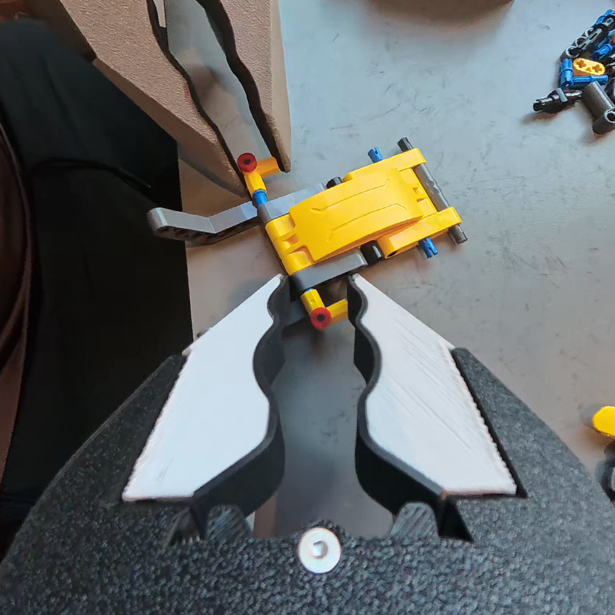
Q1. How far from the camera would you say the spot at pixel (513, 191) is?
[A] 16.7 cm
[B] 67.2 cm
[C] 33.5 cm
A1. A

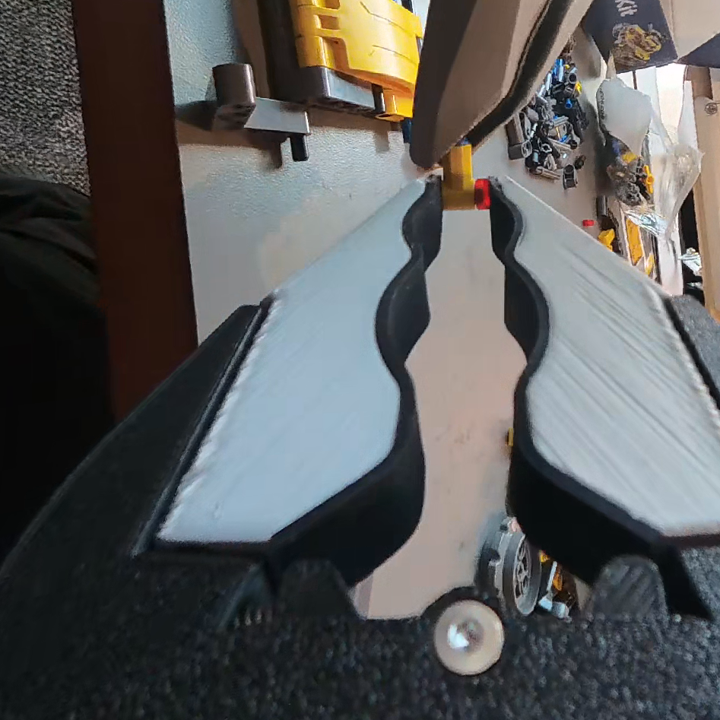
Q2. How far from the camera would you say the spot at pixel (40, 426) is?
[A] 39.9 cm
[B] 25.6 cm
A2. B

